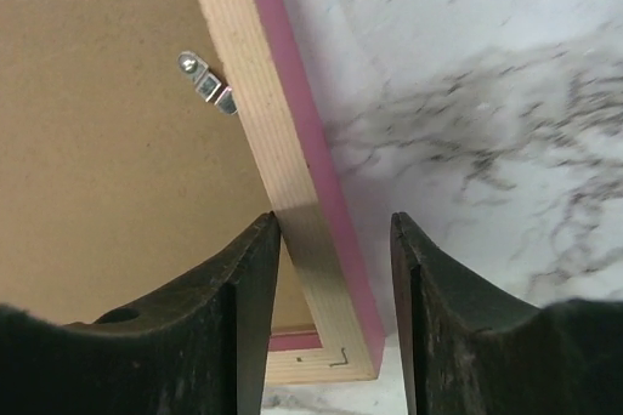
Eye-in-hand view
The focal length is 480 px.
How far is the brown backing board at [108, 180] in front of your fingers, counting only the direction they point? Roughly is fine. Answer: The brown backing board at [108, 180] lies ahead of the gripper tips, along the gripper axis, by 2 centimeters.
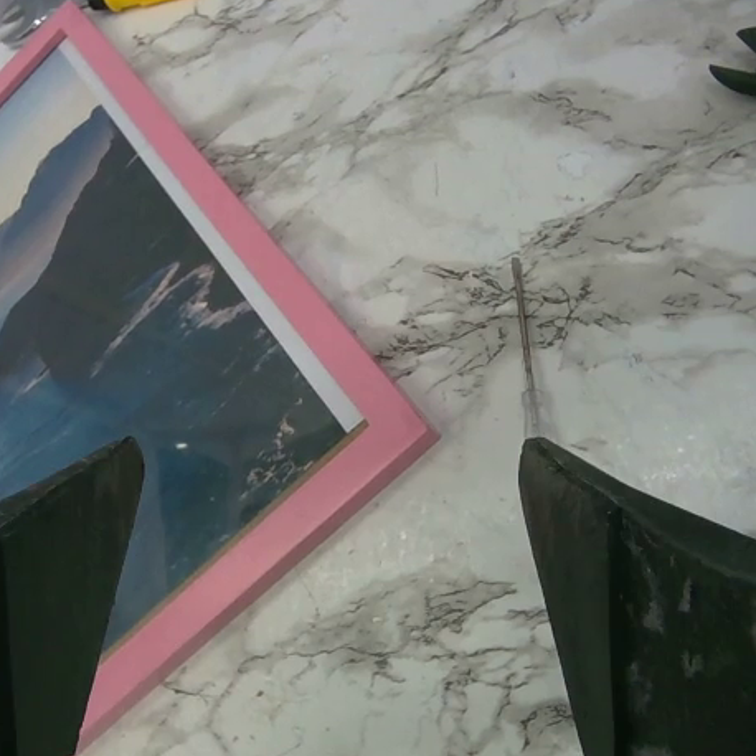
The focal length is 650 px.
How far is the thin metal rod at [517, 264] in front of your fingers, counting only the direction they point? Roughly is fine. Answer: The thin metal rod at [517, 264] lies ahead of the gripper tips, along the gripper axis, by 15 centimeters.
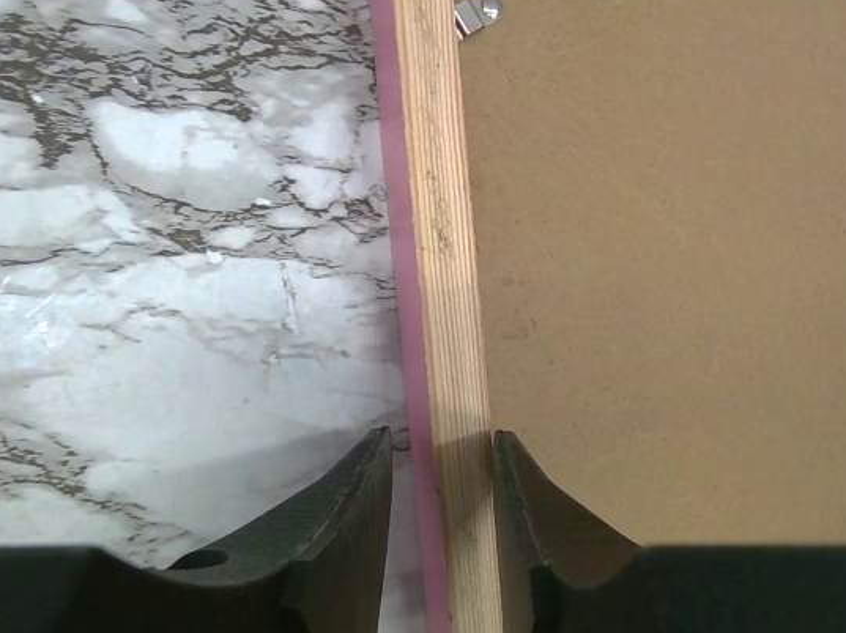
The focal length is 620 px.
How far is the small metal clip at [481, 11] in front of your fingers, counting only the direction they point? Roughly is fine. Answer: The small metal clip at [481, 11] lies ahead of the gripper tips, along the gripper axis, by 10 centimeters.
